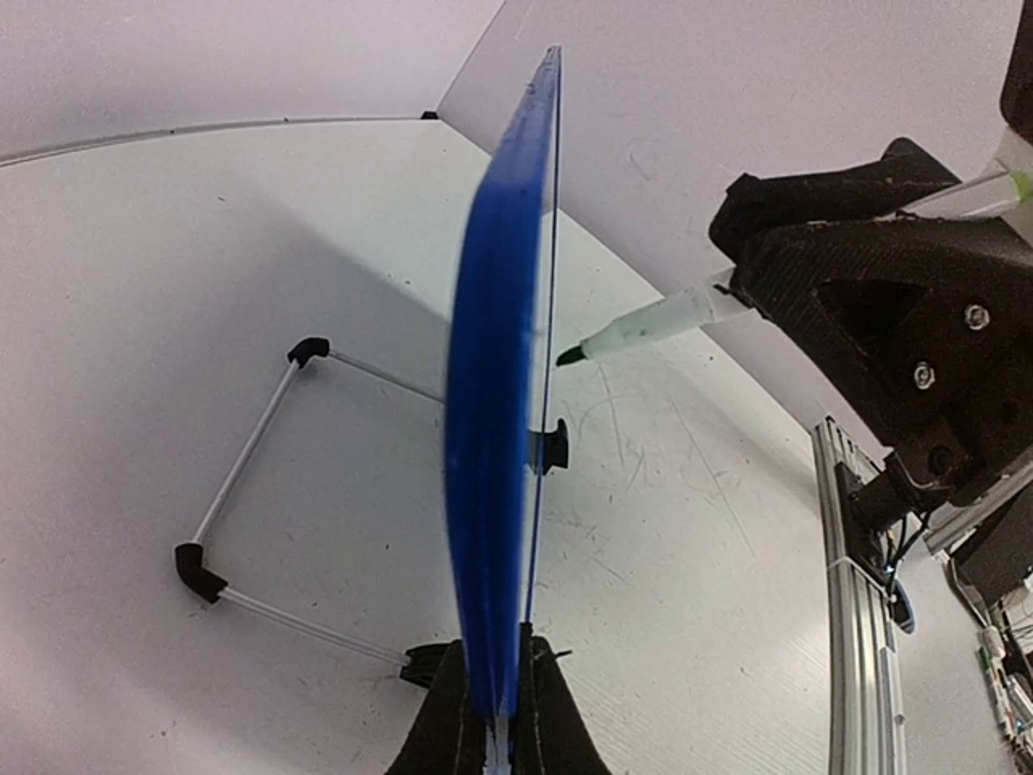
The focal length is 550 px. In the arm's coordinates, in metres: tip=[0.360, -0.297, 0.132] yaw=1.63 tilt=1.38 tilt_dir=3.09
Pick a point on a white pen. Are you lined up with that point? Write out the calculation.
White pen: pixel (654, 328)
Where the gripper would land if it went straight down: (327, 758)
Error right in the image ≈ 0.011 m
Error up in the image ≈ 0.056 m
Image right, in the arm's axes = (cos(yaw), sin(yaw)) = (cos(1.63), sin(1.63)) = (-0.059, 0.998)
Image up, in the arm's axes = (-sin(yaw), cos(yaw)) = (-0.998, -0.059)
Move = error right × image right + error up × image up = 0.011 × (-0.059, 0.998) + 0.056 × (-0.998, -0.059) = (-0.057, 0.008) m
Goal = tip + move = (0.360, -0.297) + (-0.057, 0.008) = (0.303, -0.289) m
Length of the move = √((-0.057)² + 0.008²) = 0.058 m
Lined up (within 0.02 m)? 0.058 ≥ 0.02, so no
